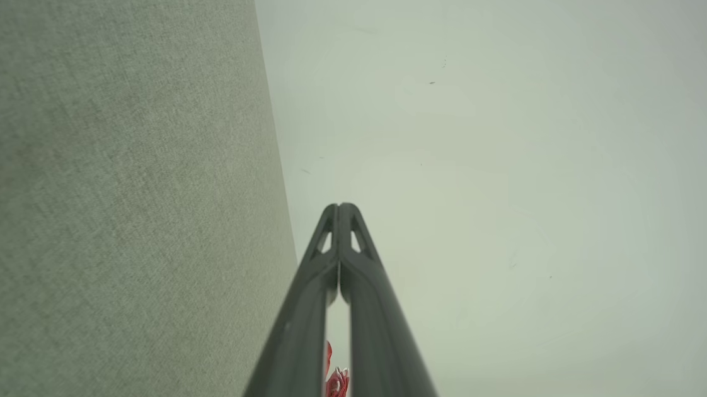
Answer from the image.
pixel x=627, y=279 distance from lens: 63.9cm
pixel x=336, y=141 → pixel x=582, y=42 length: 40.1cm
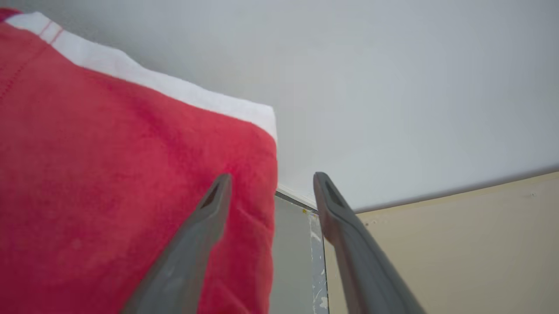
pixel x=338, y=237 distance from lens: 7.8cm
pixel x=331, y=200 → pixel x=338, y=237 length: 1.7cm
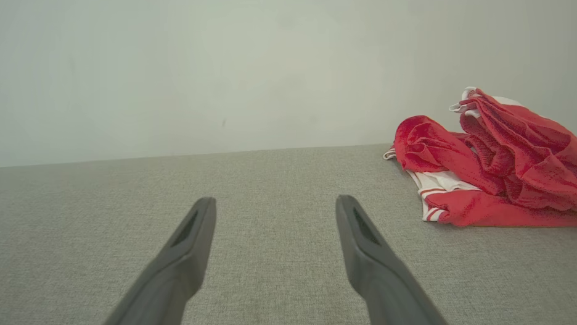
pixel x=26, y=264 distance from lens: 24.1cm
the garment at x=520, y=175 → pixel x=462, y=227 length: 6.4cm
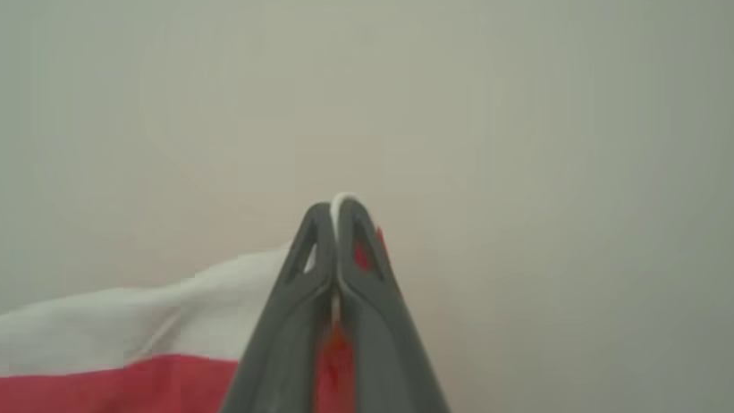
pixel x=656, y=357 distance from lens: 23.0cm
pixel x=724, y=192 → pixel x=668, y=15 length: 9.4cm
